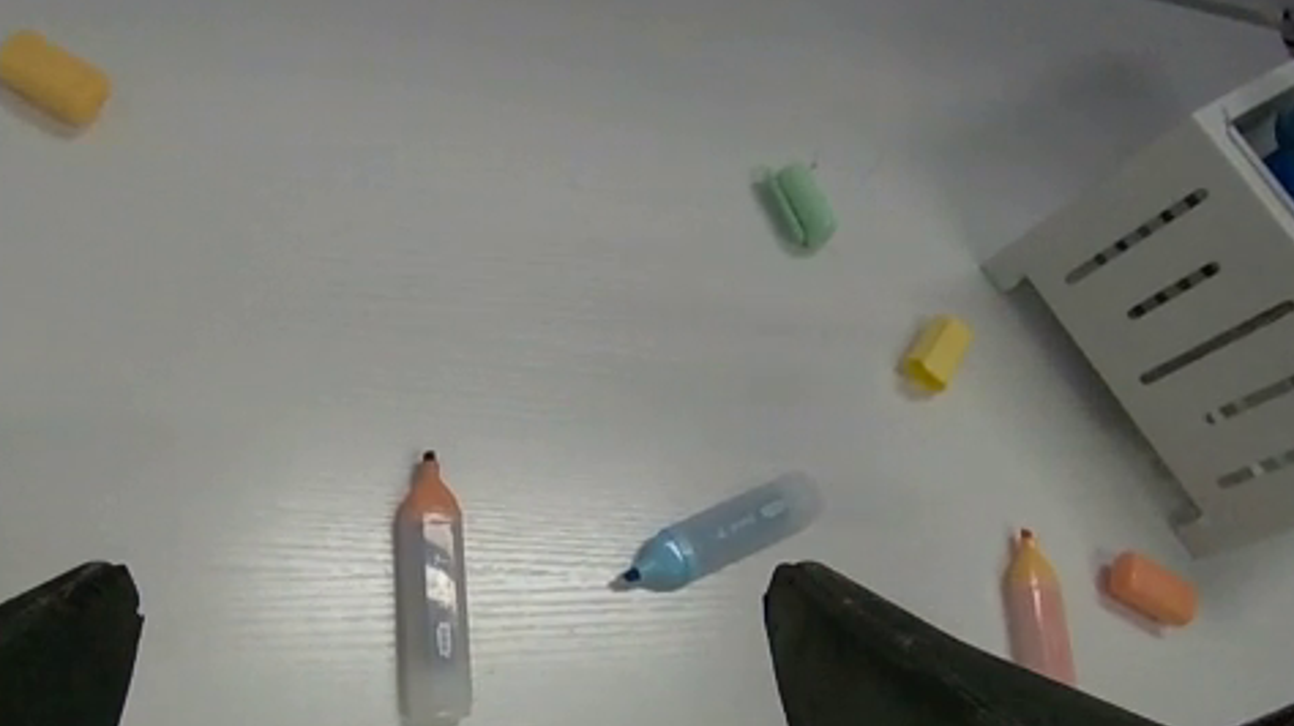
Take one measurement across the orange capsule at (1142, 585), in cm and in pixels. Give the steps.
Real size ≈ 4.6 cm
Edges: (1109, 566), (1194, 615)
Apparent size = √((1194 − 1109)² + (615 − 566)²) = 98 px
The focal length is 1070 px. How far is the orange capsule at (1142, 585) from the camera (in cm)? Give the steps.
Depth = focal length × real size / apparent size = 1070 × 4.6 / 98 = 50.2 cm
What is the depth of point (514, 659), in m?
0.401
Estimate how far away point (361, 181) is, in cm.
45.8
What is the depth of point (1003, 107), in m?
0.630
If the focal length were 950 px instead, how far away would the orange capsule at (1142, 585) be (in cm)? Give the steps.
Depth = focal length × real size / apparent size = 950 × 4.6 / 98 = 44.6 cm
